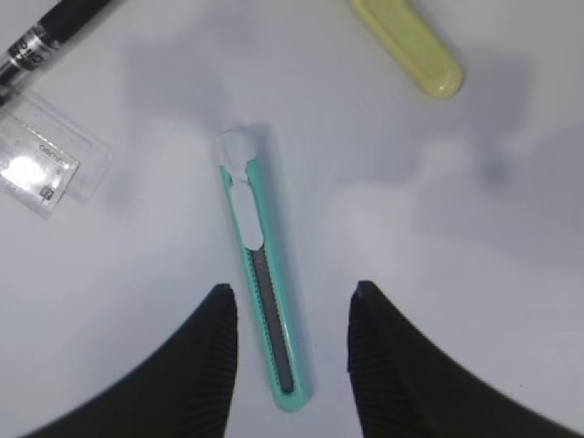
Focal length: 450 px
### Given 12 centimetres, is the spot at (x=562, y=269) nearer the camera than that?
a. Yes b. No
b

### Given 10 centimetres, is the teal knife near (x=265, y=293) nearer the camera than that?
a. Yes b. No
b

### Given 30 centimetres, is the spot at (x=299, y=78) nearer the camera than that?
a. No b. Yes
b

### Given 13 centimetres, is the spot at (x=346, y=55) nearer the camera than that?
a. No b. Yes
a

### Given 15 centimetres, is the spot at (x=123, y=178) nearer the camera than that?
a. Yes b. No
b

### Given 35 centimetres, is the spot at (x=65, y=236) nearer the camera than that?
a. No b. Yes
b

